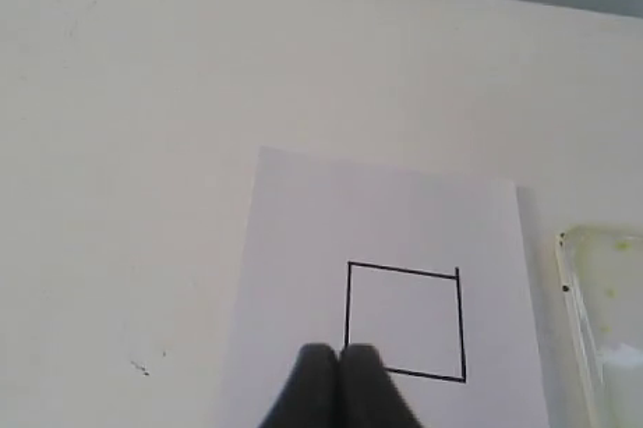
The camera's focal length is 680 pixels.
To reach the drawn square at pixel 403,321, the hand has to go right.
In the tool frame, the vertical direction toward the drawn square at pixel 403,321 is down.
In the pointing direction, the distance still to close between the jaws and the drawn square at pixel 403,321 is 31.7 centimeters.
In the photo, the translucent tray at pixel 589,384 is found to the right of the gripper.
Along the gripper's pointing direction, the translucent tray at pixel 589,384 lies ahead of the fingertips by 29.6 centimeters.
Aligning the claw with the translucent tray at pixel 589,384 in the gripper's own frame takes 17.5 centimeters right and 20.1 centimeters down.
